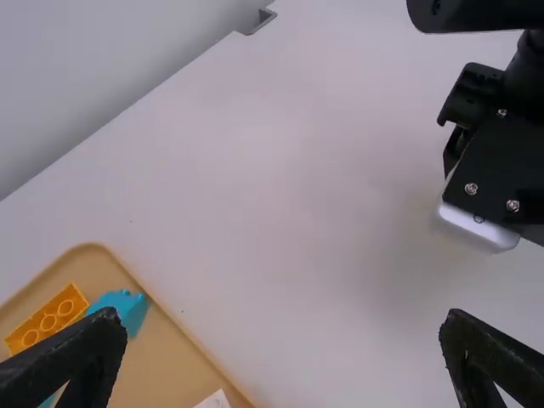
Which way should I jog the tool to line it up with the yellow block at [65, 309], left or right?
left
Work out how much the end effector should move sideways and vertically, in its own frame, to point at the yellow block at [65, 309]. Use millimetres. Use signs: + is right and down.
[-183, 129]
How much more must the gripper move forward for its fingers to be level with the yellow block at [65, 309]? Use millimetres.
143
